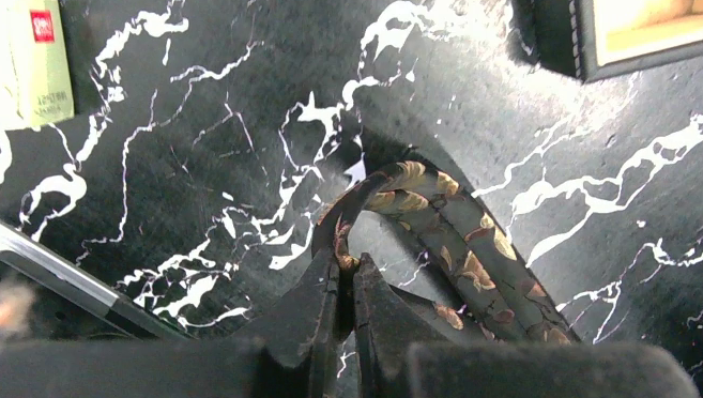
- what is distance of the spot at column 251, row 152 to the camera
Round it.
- 23 centimetres
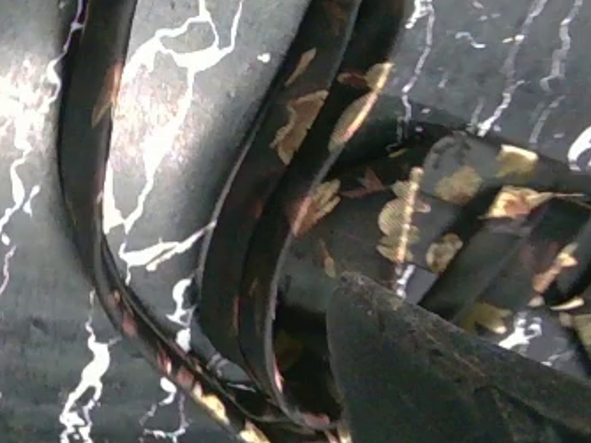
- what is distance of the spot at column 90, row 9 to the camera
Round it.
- 22 centimetres
